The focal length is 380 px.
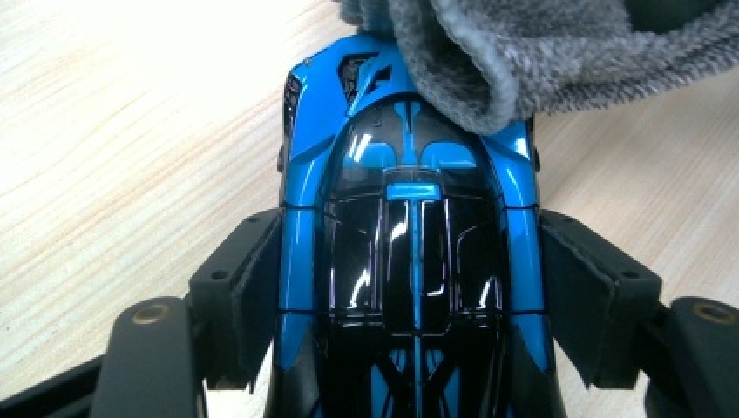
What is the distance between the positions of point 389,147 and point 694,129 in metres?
0.176

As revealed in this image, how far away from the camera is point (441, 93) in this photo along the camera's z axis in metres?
0.090

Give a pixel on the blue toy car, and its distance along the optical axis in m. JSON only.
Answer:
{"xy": [410, 216], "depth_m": 0.076}

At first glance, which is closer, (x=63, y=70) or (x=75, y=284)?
(x=75, y=284)

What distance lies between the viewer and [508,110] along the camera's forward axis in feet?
0.281

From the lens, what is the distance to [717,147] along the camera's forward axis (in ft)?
0.570

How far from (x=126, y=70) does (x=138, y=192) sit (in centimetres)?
7.4

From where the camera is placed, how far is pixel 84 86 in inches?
7.42

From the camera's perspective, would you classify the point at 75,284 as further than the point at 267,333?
Yes

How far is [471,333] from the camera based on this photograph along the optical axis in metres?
0.072

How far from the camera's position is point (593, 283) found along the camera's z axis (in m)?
0.064

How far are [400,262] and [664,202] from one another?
0.496 ft

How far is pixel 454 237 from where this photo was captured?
0.252 feet

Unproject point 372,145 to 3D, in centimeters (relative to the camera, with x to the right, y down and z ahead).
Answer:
(0.1, -1.5, 8.8)

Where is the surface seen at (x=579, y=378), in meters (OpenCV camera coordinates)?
(0.074, 0.060, 0.132)

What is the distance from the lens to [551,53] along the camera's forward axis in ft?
0.287

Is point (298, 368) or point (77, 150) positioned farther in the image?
point (77, 150)

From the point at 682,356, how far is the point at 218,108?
18.8 centimetres
